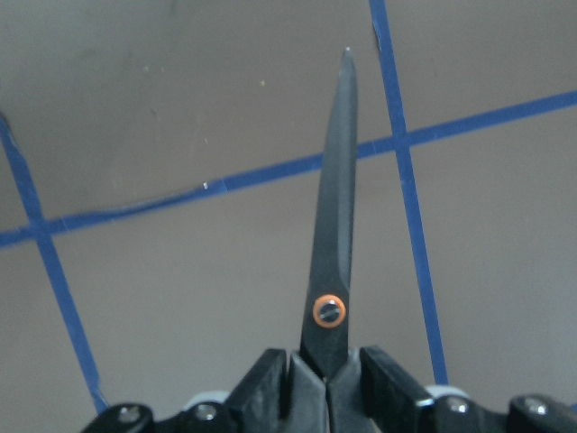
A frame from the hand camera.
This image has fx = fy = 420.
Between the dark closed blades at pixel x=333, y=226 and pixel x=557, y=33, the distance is 251 mm.
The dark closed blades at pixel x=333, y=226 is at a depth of 140 mm.
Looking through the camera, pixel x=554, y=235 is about 304 mm away.
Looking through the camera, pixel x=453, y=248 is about 297 mm away.
